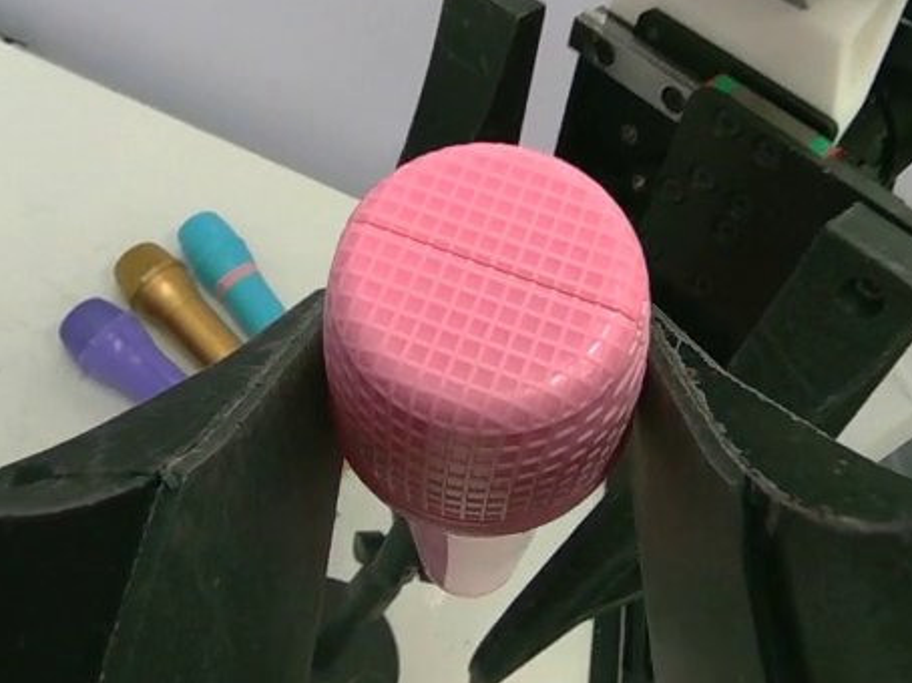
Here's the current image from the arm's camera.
<question>The gold microphone @ (x=151, y=276) or the pink microphone @ (x=489, y=306): which one is farther away from the camera?</question>
<answer>gold microphone</answer>
<question>Find the true width of the pink microphone @ (x=489, y=306). In inches, please. Digits only.</question>
<answer>2.0</answer>
